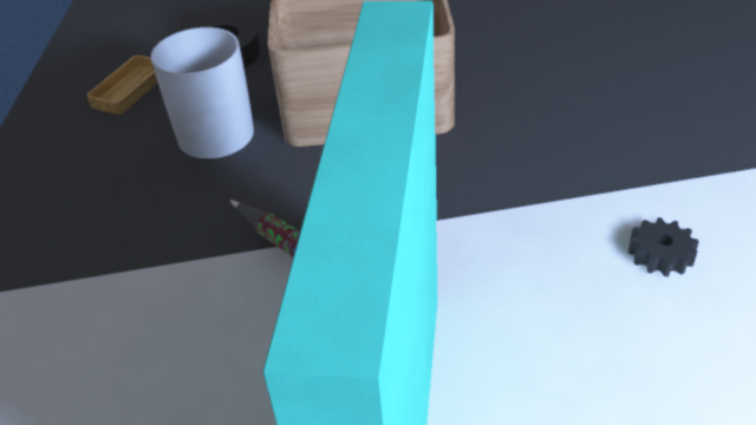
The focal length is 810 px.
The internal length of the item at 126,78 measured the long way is 6.1 centimetres.
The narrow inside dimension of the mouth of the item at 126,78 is 2.8 centimetres.
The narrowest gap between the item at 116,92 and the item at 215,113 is 5.7 centimetres.
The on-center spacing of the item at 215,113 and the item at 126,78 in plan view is 10.5 centimetres.
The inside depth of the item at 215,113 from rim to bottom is 6.6 centimetres.
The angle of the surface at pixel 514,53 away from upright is 90°.
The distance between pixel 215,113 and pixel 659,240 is 30.0 centimetres.
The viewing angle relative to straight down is 48°.
